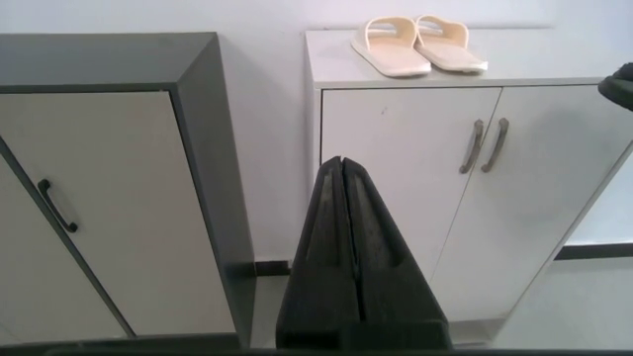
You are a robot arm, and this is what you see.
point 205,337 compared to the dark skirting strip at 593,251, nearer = point 205,337
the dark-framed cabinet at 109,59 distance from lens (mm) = 376
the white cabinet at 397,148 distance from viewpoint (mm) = 388
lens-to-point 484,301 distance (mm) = 666
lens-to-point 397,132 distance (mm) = 373
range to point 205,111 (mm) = 431
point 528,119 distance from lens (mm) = 379
